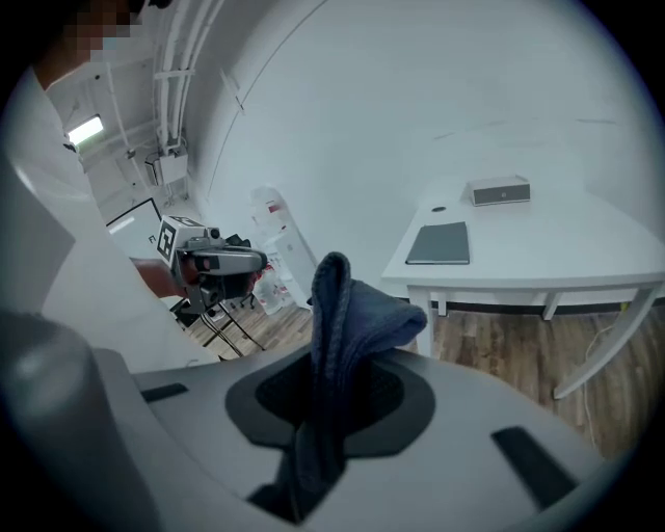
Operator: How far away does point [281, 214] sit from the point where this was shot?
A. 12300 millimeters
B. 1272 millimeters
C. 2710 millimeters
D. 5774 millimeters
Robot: B.
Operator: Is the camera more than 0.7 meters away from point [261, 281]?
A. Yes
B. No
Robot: A.
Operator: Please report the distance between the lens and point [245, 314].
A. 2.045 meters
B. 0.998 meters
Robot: A.
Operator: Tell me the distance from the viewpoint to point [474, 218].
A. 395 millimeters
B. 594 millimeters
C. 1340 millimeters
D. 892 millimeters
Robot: A.
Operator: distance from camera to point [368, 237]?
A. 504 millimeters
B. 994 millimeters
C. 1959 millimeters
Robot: B.
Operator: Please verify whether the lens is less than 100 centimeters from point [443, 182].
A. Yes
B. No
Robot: A.
